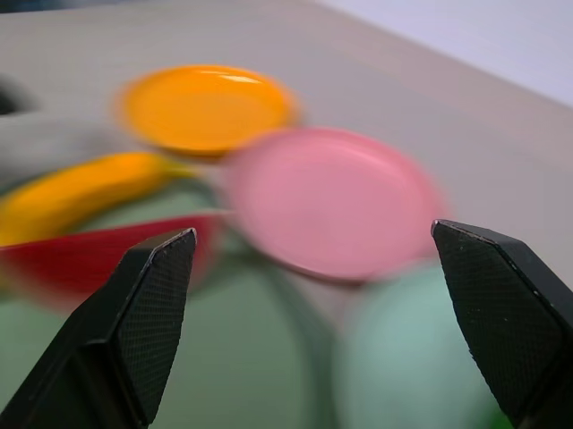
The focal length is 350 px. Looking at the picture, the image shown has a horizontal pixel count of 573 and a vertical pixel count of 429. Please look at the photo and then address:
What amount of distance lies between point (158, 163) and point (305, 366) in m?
0.202

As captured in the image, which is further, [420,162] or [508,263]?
[420,162]

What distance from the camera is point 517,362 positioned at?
67 millimetres

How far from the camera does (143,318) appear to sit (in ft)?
0.221

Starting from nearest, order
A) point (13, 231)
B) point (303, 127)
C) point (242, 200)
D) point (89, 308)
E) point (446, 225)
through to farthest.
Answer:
point (89, 308) < point (446, 225) < point (13, 231) < point (242, 200) < point (303, 127)

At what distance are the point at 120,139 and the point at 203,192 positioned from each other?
13.4 cm

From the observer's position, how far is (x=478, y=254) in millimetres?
80

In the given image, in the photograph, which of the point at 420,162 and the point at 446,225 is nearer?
the point at 446,225

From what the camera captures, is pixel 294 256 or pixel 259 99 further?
pixel 259 99

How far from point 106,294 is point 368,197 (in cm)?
29.3

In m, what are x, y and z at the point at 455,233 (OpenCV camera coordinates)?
(0.045, 0.005, 0.091)

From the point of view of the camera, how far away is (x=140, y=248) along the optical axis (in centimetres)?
7.8

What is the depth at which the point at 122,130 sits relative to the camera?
39.3cm

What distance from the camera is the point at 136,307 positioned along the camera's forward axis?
6.5 cm

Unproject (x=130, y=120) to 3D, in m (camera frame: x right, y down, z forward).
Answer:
(-0.170, -0.106, 0.394)

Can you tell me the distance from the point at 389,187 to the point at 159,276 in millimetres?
301

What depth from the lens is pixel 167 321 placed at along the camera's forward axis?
79mm

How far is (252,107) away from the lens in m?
0.440

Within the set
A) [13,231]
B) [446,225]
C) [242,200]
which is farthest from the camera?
[242,200]

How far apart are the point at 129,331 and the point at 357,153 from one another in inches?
13.58

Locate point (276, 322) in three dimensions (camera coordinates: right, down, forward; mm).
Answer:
(-4, 74, 241)

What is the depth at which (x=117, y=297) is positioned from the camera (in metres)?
0.064

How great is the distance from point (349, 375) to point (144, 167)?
224 millimetres
